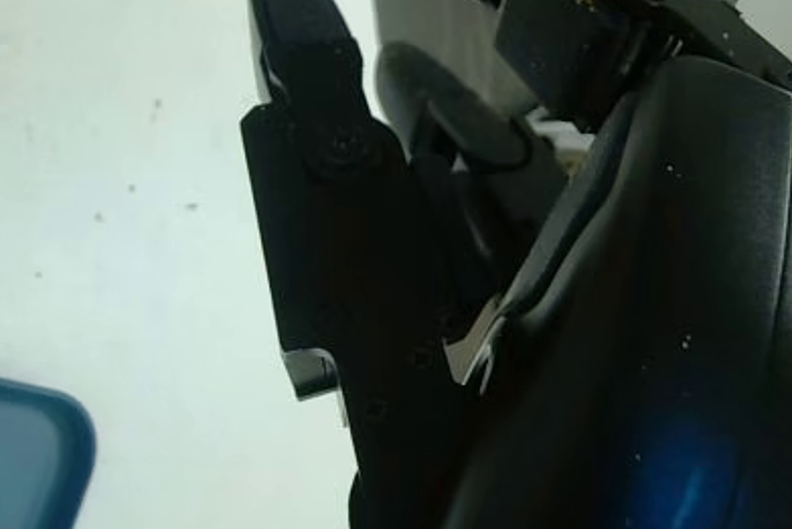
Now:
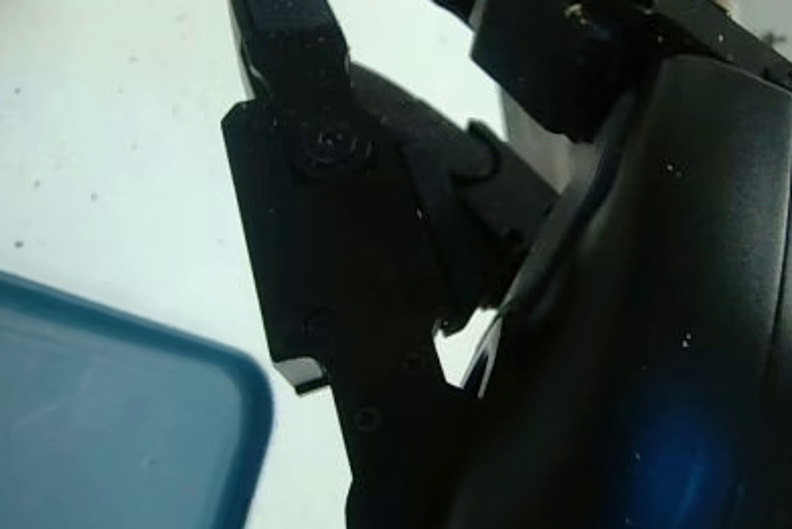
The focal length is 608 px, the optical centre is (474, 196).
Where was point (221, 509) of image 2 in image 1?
out of view
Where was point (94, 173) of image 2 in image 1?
out of view
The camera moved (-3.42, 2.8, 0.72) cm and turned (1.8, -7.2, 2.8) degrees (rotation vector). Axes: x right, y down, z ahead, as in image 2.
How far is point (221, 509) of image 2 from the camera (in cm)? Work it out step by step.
In image 1: out of view, so can't triangulate
Estimated depth: about 24.7 cm
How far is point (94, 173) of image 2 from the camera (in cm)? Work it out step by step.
In image 1: out of view, so can't triangulate
Estimated depth: about 21.4 cm
